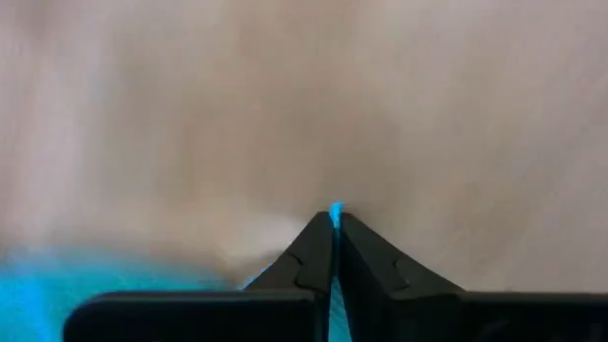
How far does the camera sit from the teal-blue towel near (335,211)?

0.109 m

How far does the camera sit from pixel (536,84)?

0.096 m

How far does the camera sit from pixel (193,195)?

0.114 m

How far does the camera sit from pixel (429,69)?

0.097 m

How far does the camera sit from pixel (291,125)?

0.104 m

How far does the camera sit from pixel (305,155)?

0.107 m

